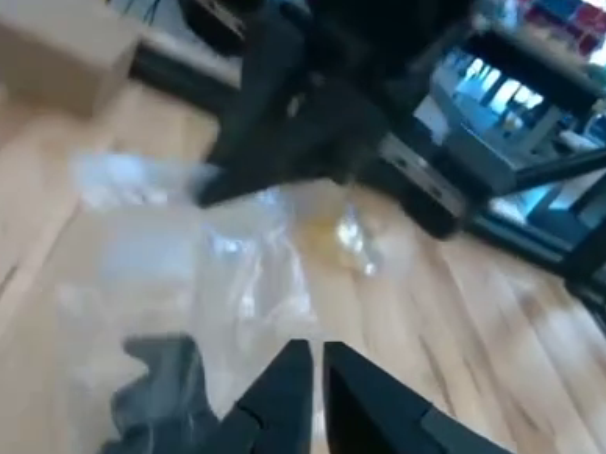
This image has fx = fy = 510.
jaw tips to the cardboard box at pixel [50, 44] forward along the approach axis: 31 centimeters
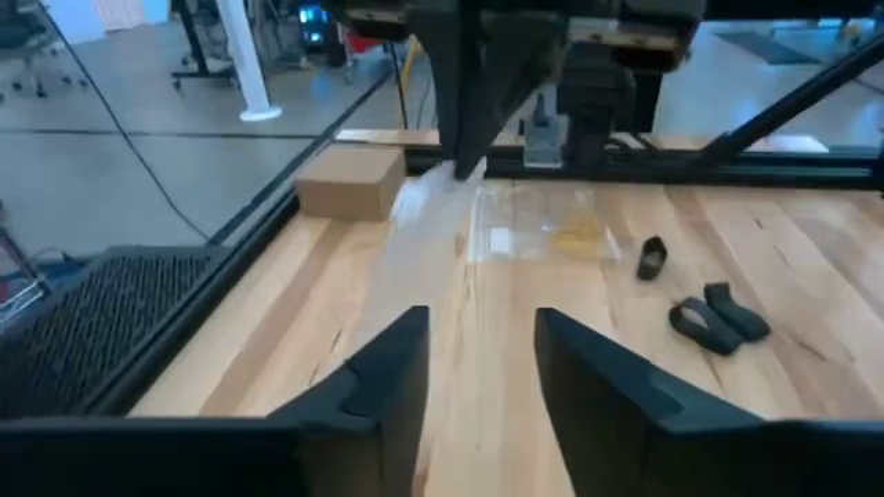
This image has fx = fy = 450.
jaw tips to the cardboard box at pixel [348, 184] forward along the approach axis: 41 centimeters
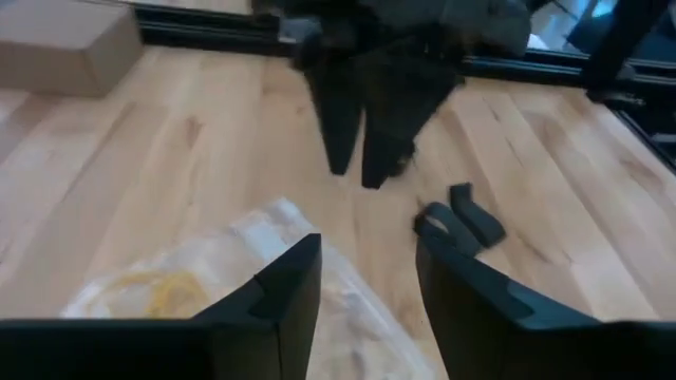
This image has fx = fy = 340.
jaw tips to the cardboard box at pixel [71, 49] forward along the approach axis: 23 centimeters
